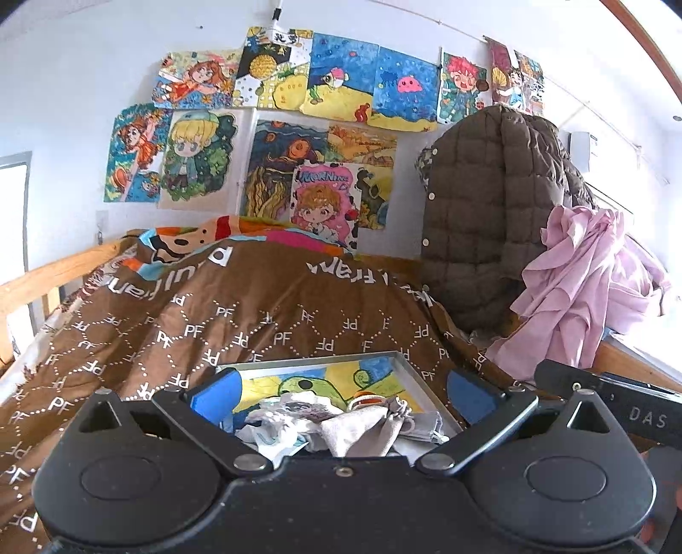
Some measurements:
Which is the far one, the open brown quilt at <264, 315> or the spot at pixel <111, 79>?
The spot at pixel <111, 79> is deeper.
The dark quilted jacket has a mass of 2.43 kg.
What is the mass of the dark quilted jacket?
The dark quilted jacket has a mass of 2.43 kg.
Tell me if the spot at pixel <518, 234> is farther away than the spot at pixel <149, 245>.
No.
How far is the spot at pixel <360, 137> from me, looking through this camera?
Around 104.0 cm.
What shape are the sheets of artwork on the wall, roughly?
Roughly rectangular
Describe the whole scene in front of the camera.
A black gripper with blue pads reaches toward a shallow tray or framed picture with a heap of pale crumpled items on it. Behind it is a brown patterned cover with white lettering, along with wooden rails, a dark quilted jacket and a pink cloth. Colourful cartoon-style pictures are stuck on the white wall at the back.
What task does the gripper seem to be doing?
Picking up or sorting small crumpled items
